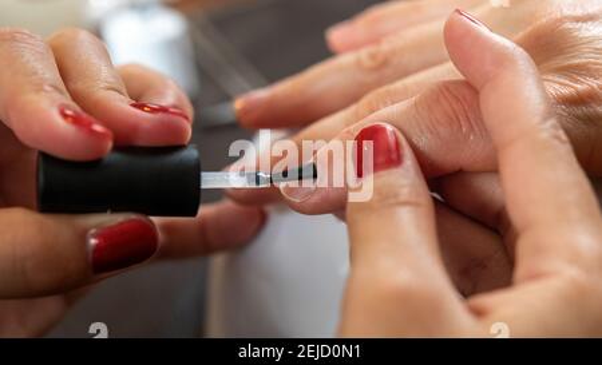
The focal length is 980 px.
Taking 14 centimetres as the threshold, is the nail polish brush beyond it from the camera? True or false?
True

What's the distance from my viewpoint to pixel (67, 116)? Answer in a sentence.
That's 20.7 centimetres.

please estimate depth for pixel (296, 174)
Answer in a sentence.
I'd say 23.3 centimetres.

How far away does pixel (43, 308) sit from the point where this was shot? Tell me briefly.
Around 27.0 centimetres.

